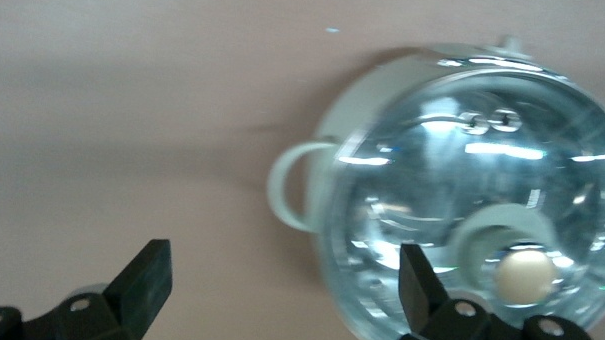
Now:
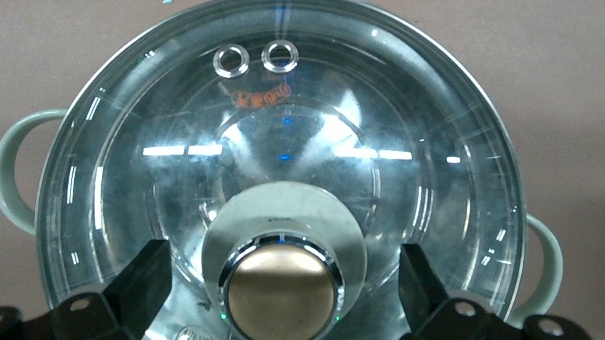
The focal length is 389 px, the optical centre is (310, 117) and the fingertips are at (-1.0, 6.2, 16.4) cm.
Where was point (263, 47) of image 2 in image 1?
[493, 113]
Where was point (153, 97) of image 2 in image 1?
[412, 144]
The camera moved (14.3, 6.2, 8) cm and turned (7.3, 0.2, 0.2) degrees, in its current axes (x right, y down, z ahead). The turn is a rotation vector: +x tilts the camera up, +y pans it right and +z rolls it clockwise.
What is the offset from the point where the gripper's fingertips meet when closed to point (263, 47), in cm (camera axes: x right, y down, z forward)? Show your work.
Same point in image 1: (493, 113)
Lens distortion: small
Corrected for the turn = (493, 113) rotated by (-7.3, -0.2, -0.2) degrees = (493, 162)
Disparity in x = 493 - 263 = 230 px
Pixels from centre = 493 - 310 = 183 px
Depth = (focal length × move right - pixels from centre × move ahead) / disparity = (389 × 14.3 - 183 × 8) / 230 = (5562.7 - 1464) / 230 = 4098.7 / 230 = 17.8 cm
Right of the camera = (x - centre x) × depth / focal length = (263 - 310) × 17.8 / 389 = -2.2 cm
Down from the camera = (y - centre y) × depth / focal length = (47 - 117) × 17.8 / 389 = -3.2 cm
From the fingertips = (right, down, depth) - fingertips = (-2.2, -3.2, 17.8) - (-1.0, 6.2, 16.4) = (-1.2, -9.4, 1.4) cm
Is that point where the fingertips would close? no
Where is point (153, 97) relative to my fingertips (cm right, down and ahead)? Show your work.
Same point in image 1: (412, 144)
Lens distortion: small
Corrected for the turn = (412, 144) rotated by (-7.3, -0.2, -0.2) degrees = (412, 194)
Disparity in x = 412 - 153 = 259 px
Pixels from centre = 412 - 310 = 102 px
Depth = (focal length × move right - pixels from centre × move ahead) / disparity = (389 × 14.3 - 102 × 8) / 259 = (5562.7 - 816) / 259 = 4746.7 / 259 = 18.3 cm
Right of the camera = (x - centre x) × depth / focal length = (153 - 310) × 18.3 / 389 = -7.4 cm
Down from the camera = (y - centre y) × depth / focal length = (97 - 117) × 18.3 / 389 = -0.9 cm
From the fingertips = (right, down, depth) - fingertips = (-7.4, -0.9, 18.3) - (-1.0, 6.2, 16.4) = (-6.4, -7.1, 1.9) cm
Is that point where the fingertips would close? no
